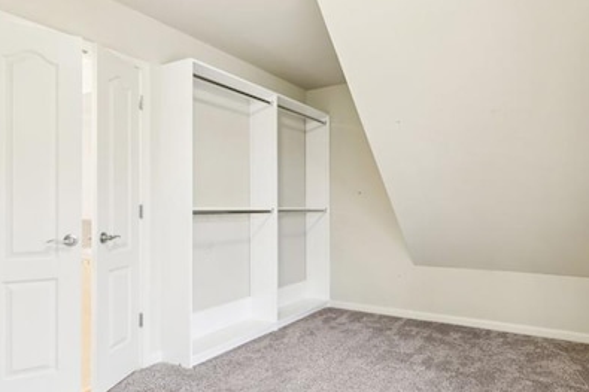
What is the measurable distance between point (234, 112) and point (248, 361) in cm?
211

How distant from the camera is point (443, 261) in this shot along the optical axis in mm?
3885

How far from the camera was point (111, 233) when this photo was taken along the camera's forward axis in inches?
108

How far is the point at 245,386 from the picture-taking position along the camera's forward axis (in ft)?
8.31

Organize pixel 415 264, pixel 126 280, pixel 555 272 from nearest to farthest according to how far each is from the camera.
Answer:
pixel 126 280 → pixel 555 272 → pixel 415 264

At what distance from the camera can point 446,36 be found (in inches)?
93.3

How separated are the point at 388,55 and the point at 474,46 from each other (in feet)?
1.63

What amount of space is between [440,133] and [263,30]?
4.97 ft

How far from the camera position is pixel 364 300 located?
4.36m

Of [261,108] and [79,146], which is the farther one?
[261,108]

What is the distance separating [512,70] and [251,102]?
2.27 meters

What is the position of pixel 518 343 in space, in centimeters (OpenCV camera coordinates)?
(184, 121, 324)

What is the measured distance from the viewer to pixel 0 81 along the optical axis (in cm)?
228

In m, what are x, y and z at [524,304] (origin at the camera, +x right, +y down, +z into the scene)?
(2.07, 0.98, 3.57)

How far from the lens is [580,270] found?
130 inches

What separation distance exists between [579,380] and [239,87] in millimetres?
3208

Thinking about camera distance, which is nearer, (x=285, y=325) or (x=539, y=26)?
(x=539, y=26)

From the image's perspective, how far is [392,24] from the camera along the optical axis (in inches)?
95.5

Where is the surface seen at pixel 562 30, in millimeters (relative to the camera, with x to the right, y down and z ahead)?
(1402, -857, 2137)

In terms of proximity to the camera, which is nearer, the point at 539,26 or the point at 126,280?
the point at 539,26

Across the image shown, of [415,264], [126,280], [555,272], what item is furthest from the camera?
[415,264]

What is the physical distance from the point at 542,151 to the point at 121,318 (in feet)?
9.73

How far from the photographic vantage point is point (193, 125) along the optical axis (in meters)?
3.26
